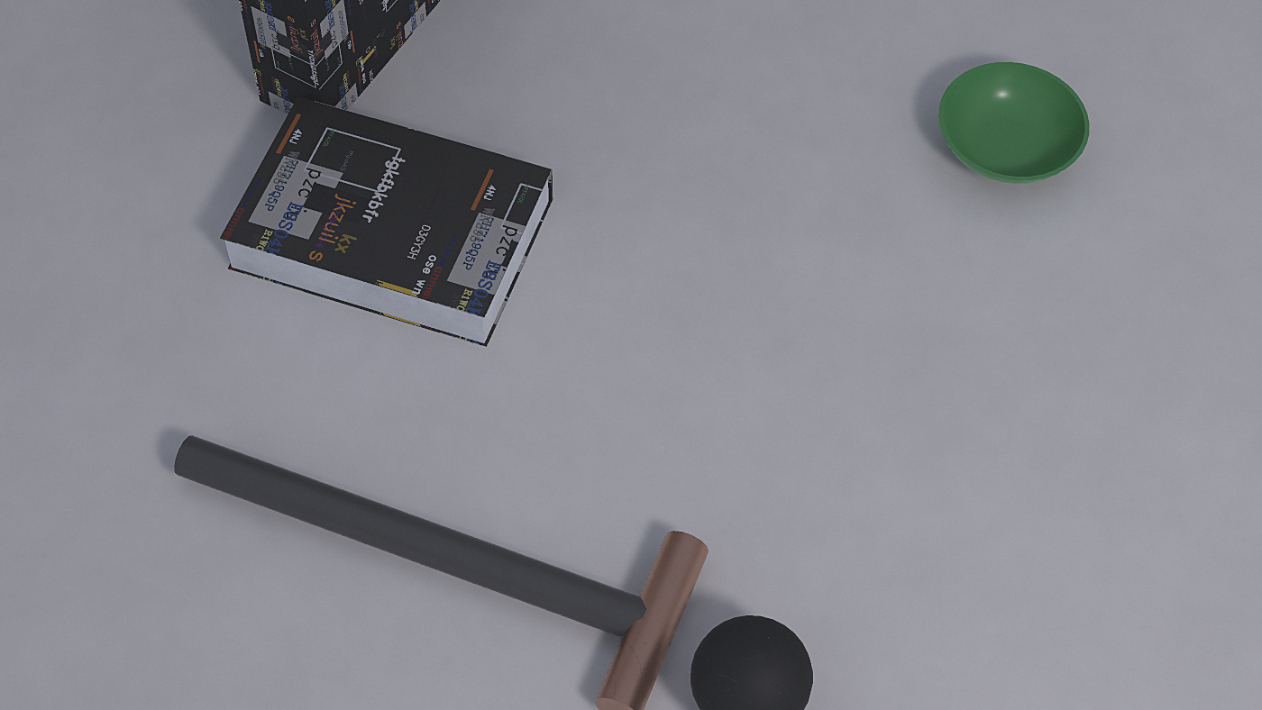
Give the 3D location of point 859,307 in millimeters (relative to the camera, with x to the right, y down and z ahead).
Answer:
(143, -30, 1288)

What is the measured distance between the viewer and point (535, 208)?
1.296 m

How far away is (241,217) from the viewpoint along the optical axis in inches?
50.13

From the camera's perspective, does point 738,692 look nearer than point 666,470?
Yes

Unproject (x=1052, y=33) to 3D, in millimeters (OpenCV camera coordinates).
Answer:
(290, -221, 1411)

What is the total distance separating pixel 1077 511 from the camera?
3.983 feet

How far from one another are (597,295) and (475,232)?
8.6 centimetres

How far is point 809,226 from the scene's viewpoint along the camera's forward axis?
132.0 centimetres

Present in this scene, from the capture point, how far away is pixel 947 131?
1340 mm

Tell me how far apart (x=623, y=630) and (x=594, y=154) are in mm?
350

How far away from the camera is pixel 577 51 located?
4.574 feet

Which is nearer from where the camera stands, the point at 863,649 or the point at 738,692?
the point at 738,692

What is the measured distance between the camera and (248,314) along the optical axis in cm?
127.6

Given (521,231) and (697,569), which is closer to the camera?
(697,569)

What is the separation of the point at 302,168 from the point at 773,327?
1.028ft

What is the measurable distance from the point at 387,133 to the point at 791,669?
0.448 meters

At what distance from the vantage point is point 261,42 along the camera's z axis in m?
1.306
